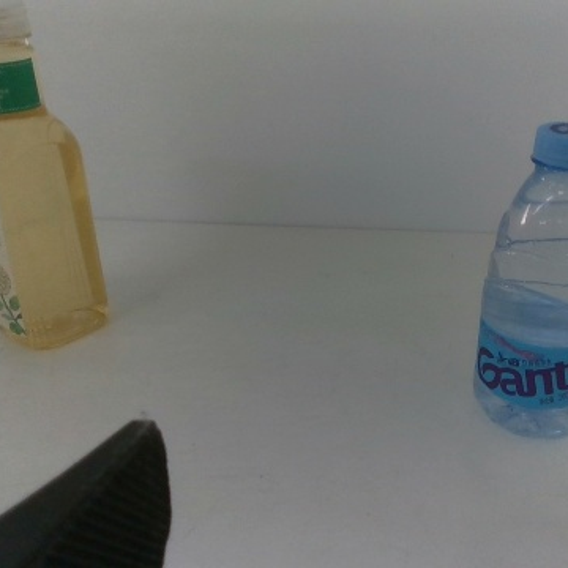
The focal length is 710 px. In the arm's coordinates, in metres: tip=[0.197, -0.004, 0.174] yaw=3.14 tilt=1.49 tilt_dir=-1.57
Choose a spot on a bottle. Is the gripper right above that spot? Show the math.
Bottle: at (546, 291)
Spot straight below the gripper: below the image
Gap right in the image ≈ 0.092 m
Gap up in the image ≈ 0.224 m
Image right, in the arm's axes = (cos(yaw), sin(yaw)) = (cos(3.14), sin(3.14)) = (-1.000, 0.002)
Image up, in the arm's axes = (-sin(yaw), cos(yaw)) = (-0.002, -1.000)
Move = gap right × image right + gap up × image up = 0.092 × (-1.000, 0.002) + 0.224 × (-0.002, -1.000) = (-0.092, -0.224) m
Target = tip + move = (0.197, -0.004) + (-0.092, -0.224) = (0.105, -0.228) m
Distance to move = √((-0.092)² + (-0.224)²) = 0.242 m
Lined up (within 0.02 m)? 0.242 ≥ 0.02, so no
